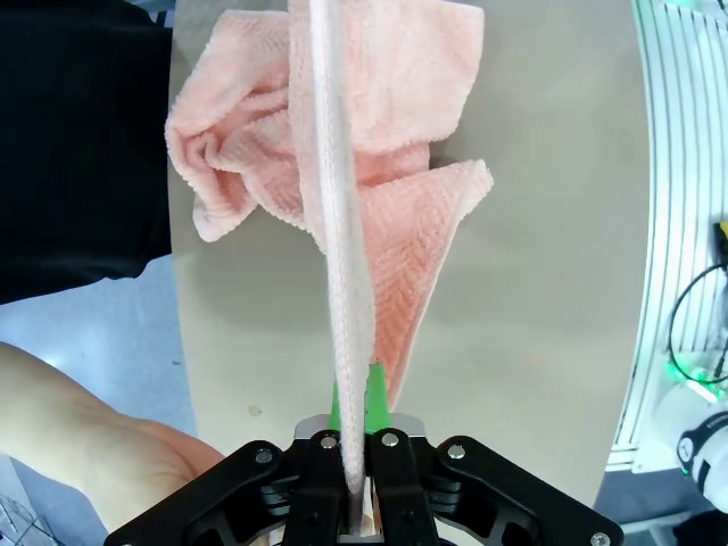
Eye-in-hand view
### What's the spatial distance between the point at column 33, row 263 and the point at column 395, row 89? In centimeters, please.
42.8 cm

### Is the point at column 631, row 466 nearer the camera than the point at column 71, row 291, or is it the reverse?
The point at column 631, row 466

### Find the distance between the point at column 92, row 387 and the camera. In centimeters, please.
176.6 cm

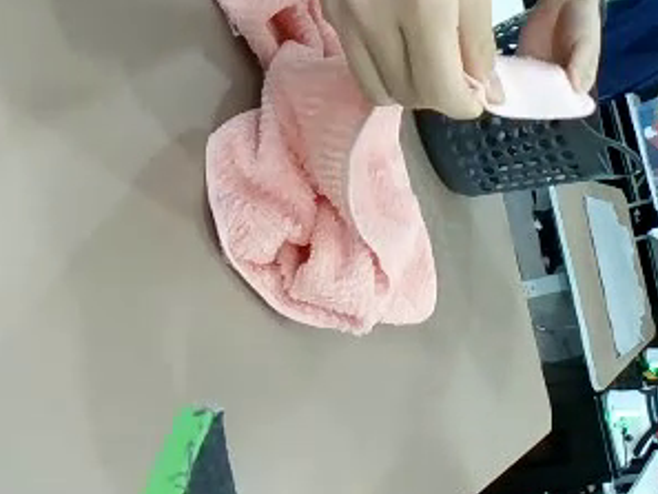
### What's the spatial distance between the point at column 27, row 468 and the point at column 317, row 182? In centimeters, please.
34.0 cm

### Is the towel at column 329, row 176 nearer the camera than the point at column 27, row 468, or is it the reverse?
The point at column 27, row 468

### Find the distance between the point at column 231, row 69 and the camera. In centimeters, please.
65.3 cm

